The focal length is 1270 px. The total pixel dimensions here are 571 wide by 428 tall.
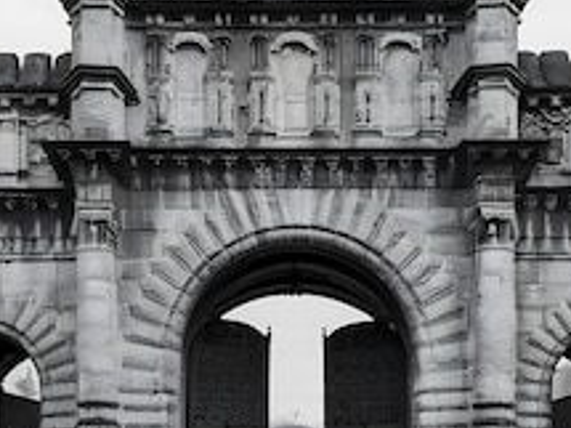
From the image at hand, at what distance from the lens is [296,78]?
2472 cm

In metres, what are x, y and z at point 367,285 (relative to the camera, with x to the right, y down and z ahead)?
(1.74, 1.51, 26.70)

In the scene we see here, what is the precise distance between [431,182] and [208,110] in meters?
4.51

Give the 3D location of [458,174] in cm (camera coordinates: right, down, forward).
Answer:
(327, -75, 2414)

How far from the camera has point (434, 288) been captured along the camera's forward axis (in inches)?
950

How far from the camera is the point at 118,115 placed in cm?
2377

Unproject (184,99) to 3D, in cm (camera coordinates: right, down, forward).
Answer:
(-195, -220, 2473)

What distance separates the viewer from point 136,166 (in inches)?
956

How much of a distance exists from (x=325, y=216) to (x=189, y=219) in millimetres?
2590

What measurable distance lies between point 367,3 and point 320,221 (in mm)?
4255

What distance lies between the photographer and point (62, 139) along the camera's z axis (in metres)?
23.7

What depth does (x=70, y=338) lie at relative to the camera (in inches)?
956

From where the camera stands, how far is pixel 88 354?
23.2m

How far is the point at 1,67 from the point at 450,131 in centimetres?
887

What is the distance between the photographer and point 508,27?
945 inches

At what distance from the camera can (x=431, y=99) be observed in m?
24.7

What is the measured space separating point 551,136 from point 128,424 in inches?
386

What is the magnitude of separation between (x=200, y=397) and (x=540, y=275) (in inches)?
297
